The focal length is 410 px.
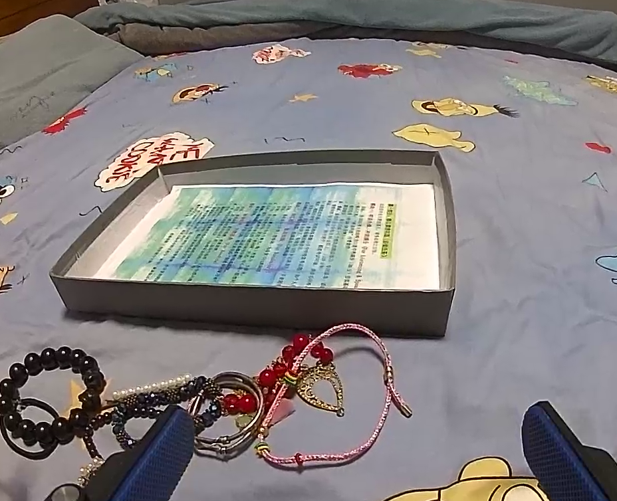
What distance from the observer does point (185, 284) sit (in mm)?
242

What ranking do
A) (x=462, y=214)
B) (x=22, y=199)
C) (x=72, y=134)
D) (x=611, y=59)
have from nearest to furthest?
(x=462, y=214), (x=22, y=199), (x=72, y=134), (x=611, y=59)

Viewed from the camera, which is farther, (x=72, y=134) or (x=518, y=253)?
(x=72, y=134)

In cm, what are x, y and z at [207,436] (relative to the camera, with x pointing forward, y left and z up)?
(19.6, 5.5, -9.6)

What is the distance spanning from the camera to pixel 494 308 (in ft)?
0.785

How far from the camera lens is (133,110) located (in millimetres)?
725

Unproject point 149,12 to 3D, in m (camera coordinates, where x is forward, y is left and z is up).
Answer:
(1.172, 0.565, 0.831)

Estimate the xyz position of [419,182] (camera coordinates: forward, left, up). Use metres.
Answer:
(0.370, -0.102, 0.065)

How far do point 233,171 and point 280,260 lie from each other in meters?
0.143

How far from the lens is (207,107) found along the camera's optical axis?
0.665 meters

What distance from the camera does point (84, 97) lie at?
887 millimetres

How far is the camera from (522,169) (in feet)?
1.294

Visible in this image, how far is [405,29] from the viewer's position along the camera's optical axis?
3.445 ft

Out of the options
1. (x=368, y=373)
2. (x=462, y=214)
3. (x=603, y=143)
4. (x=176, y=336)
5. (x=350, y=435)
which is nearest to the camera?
(x=350, y=435)

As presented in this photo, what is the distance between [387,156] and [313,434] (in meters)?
0.264

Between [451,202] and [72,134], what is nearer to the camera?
[451,202]

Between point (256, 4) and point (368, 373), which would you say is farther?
point (256, 4)

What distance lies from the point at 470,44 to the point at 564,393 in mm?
1121

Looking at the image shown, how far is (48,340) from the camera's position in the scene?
0.269m

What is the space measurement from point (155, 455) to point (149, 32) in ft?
4.689

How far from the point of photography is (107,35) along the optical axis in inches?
46.84

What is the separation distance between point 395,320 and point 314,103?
0.482 m

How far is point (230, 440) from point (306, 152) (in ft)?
0.905
